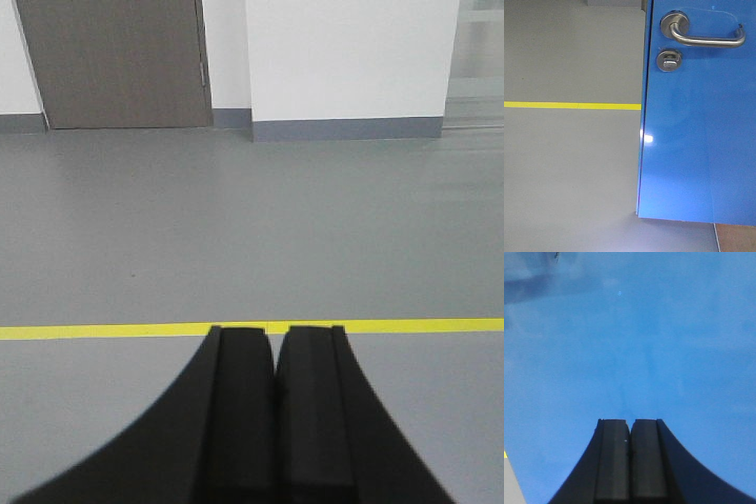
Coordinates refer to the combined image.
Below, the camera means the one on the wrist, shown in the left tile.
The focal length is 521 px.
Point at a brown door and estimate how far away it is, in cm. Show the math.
Pixel: (114, 63)
Endpoints: (32, 64), (207, 64)
Apparent size = 207 − 32 = 175 px
Physical size ≈ 93.0 cm
Depth = focal length × physical size ÷ apparent size = 521 × 93.0 ÷ 175 = 276.9 cm
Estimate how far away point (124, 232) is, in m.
1.957
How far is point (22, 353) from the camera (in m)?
1.415
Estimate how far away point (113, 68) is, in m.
2.776
